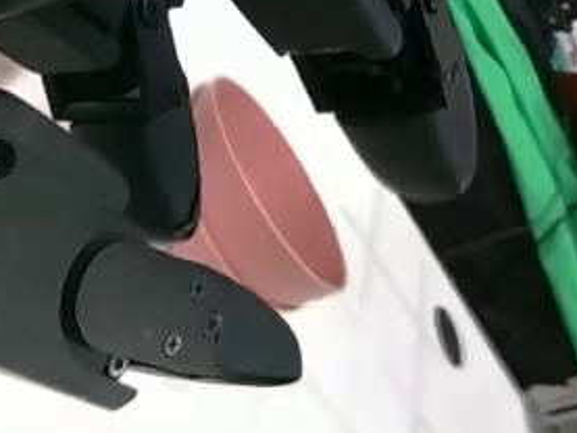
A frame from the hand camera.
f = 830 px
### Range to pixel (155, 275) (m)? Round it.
0.11 metres

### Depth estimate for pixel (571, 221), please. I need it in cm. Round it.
106 centimetres

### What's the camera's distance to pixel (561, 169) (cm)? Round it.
110 centimetres

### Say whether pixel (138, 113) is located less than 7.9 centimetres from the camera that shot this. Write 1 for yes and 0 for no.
0

